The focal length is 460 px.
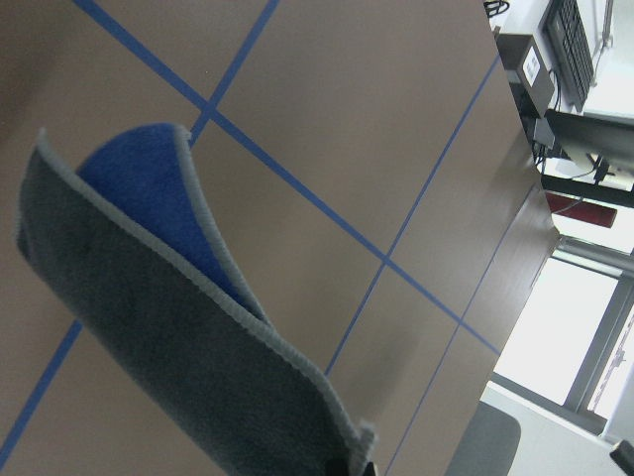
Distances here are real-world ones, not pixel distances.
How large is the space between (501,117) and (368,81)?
15.93 inches

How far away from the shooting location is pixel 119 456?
0.47m

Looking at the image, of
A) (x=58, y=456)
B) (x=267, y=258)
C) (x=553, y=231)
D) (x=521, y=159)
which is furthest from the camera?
(x=553, y=231)

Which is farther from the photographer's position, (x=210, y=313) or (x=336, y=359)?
(x=336, y=359)

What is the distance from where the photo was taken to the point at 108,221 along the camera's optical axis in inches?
8.22

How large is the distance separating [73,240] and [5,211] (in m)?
0.15

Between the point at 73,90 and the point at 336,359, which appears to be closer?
the point at 73,90

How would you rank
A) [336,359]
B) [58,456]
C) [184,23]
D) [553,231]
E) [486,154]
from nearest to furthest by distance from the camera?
[184,23] → [58,456] → [336,359] → [486,154] → [553,231]

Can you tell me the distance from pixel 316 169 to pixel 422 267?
0.35 metres

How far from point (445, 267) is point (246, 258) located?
0.49 meters

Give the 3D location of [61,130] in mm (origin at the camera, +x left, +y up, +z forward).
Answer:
(189, 81, 339)

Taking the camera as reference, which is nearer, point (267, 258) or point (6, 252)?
point (6, 252)

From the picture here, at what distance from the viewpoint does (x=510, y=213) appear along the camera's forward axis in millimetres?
1035

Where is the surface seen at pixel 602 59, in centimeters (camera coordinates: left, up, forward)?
(-87.9, 56.0, 141.3)

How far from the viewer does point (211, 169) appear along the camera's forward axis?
442mm

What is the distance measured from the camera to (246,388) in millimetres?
177

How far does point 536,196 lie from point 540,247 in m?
0.22

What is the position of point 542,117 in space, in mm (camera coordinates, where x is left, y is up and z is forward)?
(-529, 290, 1084)

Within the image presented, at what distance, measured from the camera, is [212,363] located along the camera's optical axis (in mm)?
184

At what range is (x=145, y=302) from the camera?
0.20 metres

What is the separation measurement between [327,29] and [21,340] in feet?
1.34

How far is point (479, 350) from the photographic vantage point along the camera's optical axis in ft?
3.88

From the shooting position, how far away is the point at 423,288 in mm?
845
